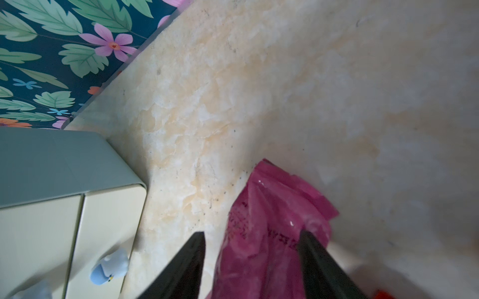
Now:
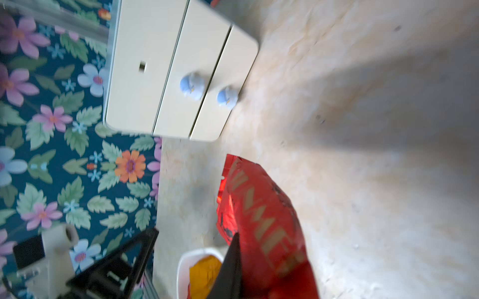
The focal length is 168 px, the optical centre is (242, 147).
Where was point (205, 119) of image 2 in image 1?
out of view
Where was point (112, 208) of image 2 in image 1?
out of view
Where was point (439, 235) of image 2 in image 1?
out of view
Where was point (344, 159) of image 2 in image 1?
out of view
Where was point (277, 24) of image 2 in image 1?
[164, 160]
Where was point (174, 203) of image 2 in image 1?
out of view
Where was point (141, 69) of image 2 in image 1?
out of view
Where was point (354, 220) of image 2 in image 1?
out of view
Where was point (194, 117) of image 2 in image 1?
out of view
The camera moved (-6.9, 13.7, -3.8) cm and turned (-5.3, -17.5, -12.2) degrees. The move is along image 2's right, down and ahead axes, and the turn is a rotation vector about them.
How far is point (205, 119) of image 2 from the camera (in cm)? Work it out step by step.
In image 1: out of view, so can't triangulate
Estimated depth ≈ 25.7 cm
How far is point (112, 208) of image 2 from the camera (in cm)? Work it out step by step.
In image 1: out of view, so can't triangulate
Estimated depth ≈ 53.6 cm
